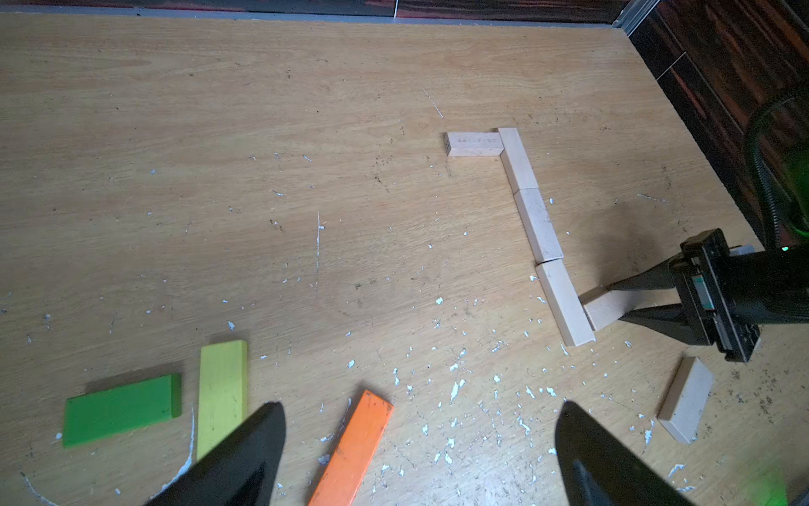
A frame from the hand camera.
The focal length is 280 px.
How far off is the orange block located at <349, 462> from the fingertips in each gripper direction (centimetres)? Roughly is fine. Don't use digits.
Five centimetres left; fifteen centimetres down; seven centimetres forward
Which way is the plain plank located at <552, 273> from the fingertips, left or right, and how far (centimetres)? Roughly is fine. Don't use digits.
Sixteen centimetres right
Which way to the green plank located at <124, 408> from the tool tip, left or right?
Left
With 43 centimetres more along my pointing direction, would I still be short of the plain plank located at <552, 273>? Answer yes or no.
No
